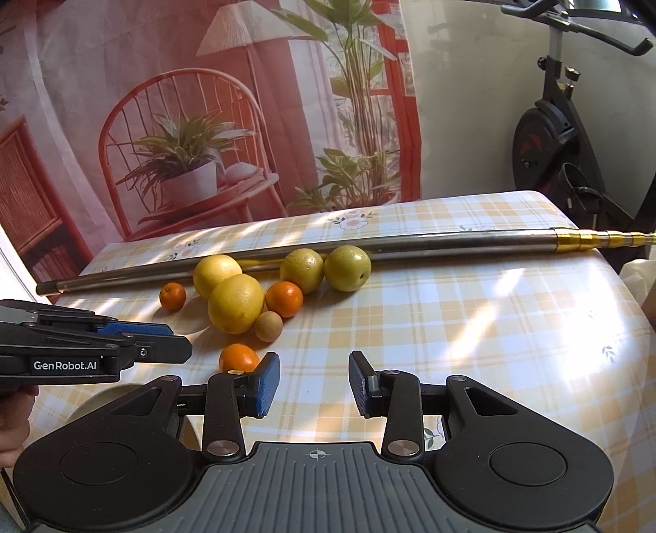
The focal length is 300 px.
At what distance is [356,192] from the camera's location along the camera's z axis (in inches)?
34.54

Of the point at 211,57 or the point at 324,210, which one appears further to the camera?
the point at 324,210

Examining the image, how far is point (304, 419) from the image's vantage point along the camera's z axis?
8.59 inches

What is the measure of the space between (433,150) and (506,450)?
4.508ft

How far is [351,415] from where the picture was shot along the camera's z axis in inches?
8.40

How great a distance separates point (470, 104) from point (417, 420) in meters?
1.389

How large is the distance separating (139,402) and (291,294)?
21.9 cm

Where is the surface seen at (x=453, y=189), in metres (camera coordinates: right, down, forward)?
(0.644, -0.447, 1.266)

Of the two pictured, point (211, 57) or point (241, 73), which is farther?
point (241, 73)

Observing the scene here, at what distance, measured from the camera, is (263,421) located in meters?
0.224

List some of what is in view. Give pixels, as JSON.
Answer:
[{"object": "pale round plate", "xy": [85, 407]}]

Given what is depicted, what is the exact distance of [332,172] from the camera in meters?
0.817

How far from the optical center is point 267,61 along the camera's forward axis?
57.0 centimetres

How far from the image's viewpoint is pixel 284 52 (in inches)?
22.49

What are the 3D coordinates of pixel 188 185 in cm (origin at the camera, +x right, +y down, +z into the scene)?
(-29.8, -23.8, 65.9)

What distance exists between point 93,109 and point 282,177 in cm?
51.9

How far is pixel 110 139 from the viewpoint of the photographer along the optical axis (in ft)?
1.679

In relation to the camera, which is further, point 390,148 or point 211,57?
point 390,148
